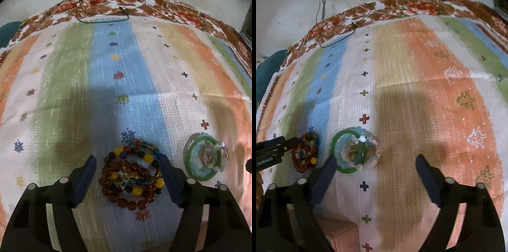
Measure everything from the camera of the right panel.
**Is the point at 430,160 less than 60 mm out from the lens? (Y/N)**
N

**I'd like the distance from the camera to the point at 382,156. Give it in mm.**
Around 174 mm.

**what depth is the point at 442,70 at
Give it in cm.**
Somewhere near 20.5 cm.

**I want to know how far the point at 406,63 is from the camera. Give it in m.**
Looks like 0.235 m.

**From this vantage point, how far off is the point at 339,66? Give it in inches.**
11.9 in, roughly.

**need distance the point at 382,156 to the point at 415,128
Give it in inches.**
It's about 2.6 in.

